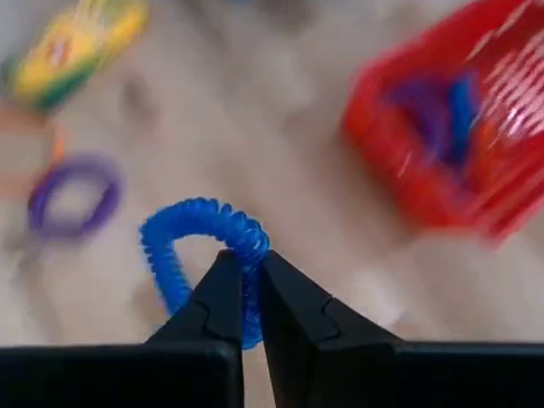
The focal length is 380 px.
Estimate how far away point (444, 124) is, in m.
0.23
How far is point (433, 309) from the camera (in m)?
0.23
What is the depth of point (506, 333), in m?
0.23
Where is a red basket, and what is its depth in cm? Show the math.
Location: (472, 132)
Endpoints: (430, 28), (541, 203)
Span in pixels = sqrt((541 - 430)^2 + (203 - 28)^2) = 207 px
Actual span: about 11.6 cm
Distance from the camera = focal length * actual span / span in pixels = 380 * 11.6 / 207 = 21.3 cm
